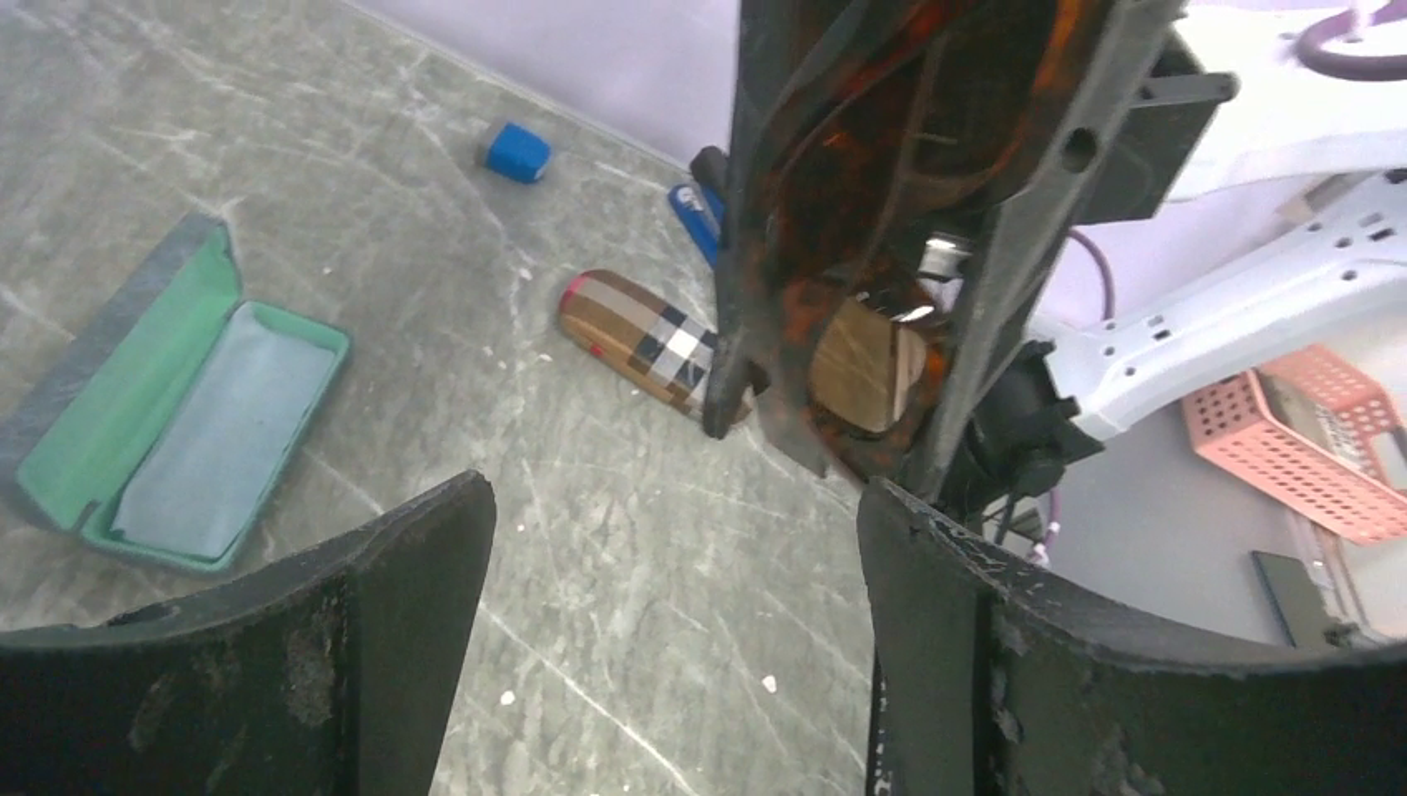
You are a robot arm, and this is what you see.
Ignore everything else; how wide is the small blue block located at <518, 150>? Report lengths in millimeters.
46mm

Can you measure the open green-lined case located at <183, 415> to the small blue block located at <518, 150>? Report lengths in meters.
0.315m

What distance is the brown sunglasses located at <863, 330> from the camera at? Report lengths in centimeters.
16.3cm

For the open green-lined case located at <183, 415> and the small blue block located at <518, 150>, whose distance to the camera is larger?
the small blue block

